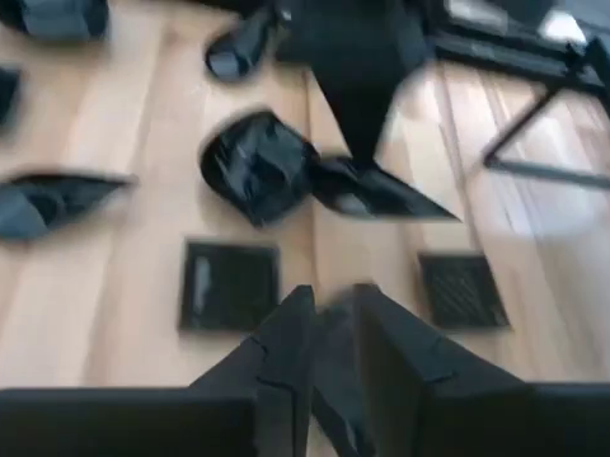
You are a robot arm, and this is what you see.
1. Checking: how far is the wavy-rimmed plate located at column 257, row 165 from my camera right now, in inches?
11.6 in.
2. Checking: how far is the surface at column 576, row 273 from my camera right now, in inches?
14.2 in.
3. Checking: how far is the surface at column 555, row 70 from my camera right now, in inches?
19.6 in.
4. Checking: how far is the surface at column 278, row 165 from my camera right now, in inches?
11.9 in.
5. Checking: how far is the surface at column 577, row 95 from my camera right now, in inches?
20.3 in.
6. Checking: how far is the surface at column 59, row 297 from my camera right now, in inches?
9.4 in.
